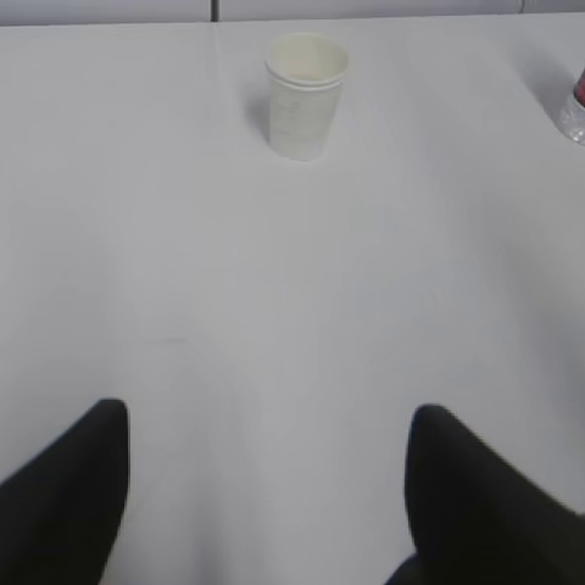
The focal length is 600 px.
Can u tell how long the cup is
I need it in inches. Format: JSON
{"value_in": 4.0}
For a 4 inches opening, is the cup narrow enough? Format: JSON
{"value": true}
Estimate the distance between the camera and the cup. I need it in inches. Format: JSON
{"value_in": 20.3}
